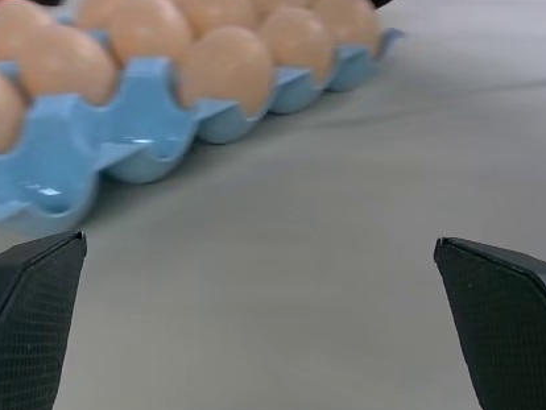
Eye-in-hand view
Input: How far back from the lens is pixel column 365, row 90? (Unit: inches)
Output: The depth is 12.0 in.
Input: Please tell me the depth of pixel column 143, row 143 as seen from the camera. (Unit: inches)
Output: 8.3 in, roughly.
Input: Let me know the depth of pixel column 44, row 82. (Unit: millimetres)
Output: 215 mm, roughly.
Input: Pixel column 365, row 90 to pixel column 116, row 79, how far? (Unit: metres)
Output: About 0.144 m apart.
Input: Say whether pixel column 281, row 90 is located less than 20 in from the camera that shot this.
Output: Yes
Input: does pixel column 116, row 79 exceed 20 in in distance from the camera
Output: No
